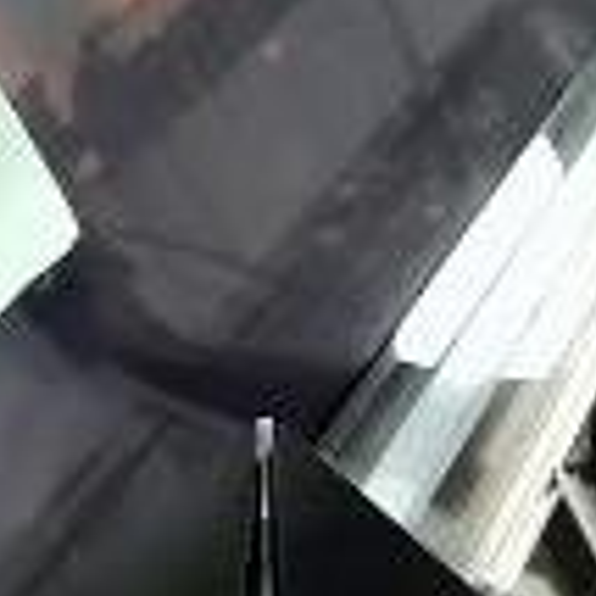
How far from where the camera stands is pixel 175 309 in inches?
23.15

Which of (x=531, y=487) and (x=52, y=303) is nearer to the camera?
(x=52, y=303)

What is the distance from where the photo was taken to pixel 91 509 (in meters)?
0.545

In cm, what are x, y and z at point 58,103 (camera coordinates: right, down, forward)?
(-9.7, -7.9, 54.1)

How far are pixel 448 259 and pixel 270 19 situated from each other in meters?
0.184

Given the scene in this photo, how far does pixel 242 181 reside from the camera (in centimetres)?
62.1

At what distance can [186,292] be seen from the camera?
0.593 metres

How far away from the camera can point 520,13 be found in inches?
32.18

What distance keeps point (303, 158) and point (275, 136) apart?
0.023 metres

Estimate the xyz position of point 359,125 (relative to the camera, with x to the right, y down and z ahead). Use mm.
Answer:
(32, -89, 692)

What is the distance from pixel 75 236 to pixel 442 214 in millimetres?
273

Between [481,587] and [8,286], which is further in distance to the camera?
[481,587]

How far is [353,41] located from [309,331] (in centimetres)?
15.4

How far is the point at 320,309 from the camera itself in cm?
66.5

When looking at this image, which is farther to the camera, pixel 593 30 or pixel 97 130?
pixel 593 30

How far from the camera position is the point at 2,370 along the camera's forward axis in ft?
1.689

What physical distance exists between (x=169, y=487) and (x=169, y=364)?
2.08 inches

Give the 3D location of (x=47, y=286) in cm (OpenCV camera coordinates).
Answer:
(-10.0, -0.4, 53.4)

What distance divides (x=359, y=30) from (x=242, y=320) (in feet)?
0.575

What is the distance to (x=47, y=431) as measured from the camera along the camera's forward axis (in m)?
0.529

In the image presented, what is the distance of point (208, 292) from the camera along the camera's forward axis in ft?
1.983
